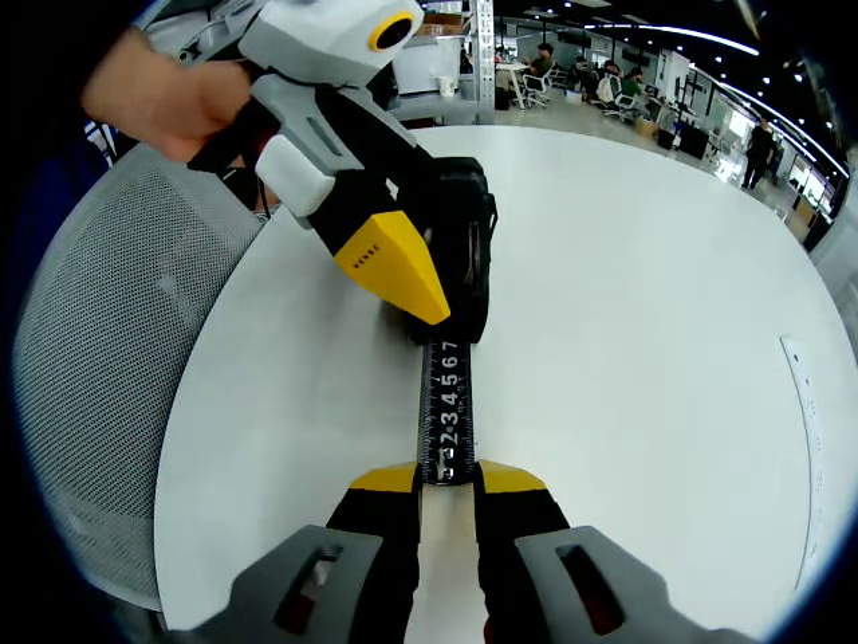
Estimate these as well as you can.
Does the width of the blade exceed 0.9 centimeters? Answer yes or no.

Yes

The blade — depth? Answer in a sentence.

That's 12.3 centimeters.

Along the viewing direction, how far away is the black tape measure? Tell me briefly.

Depth: 11.9 centimeters.

